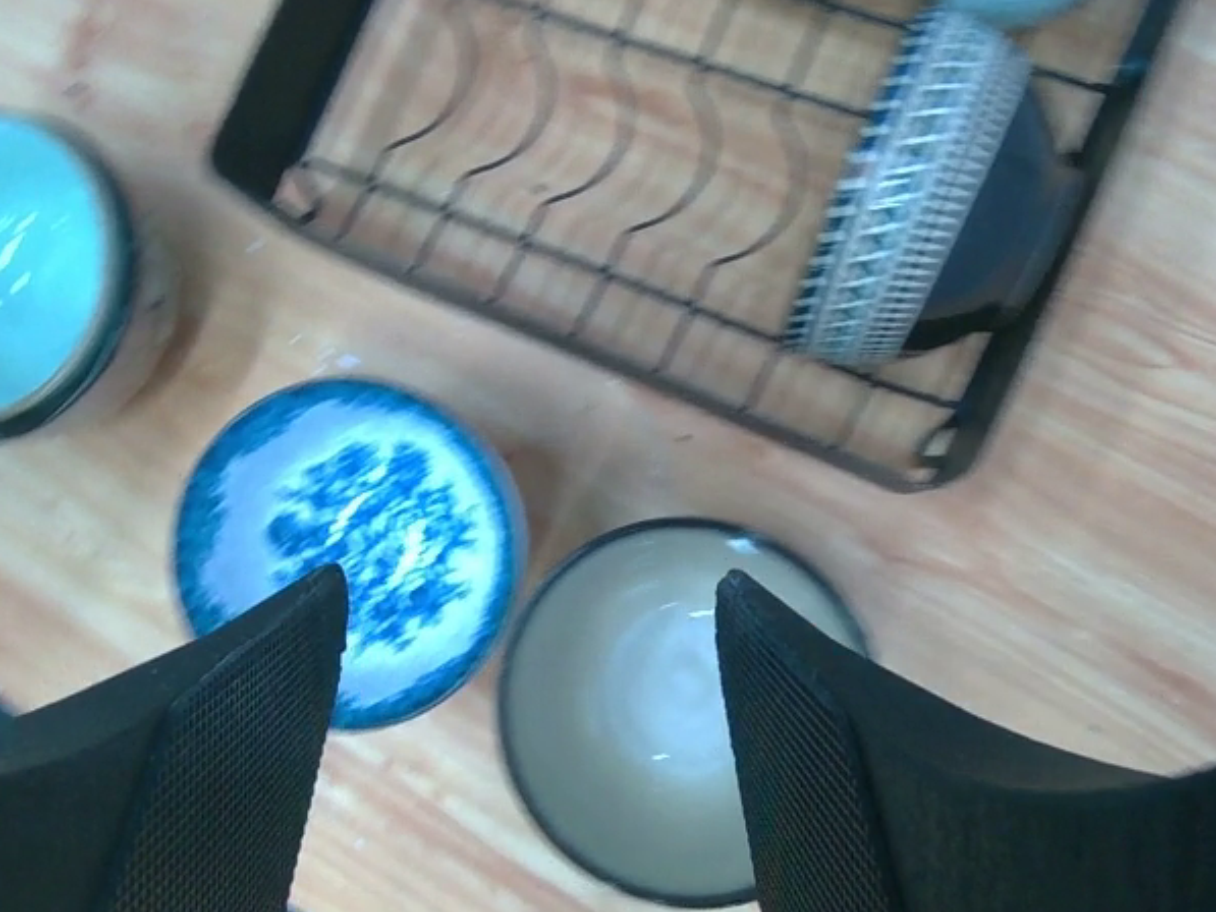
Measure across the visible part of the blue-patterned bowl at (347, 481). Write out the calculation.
True size ≈ 11.7 cm
Edge pixels: (210, 448), (495, 641)
Apparent size = √((495 − 210)² + (641 − 448)²) = 344 px
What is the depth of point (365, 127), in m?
0.385
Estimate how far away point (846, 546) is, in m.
0.338
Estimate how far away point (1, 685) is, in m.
0.396
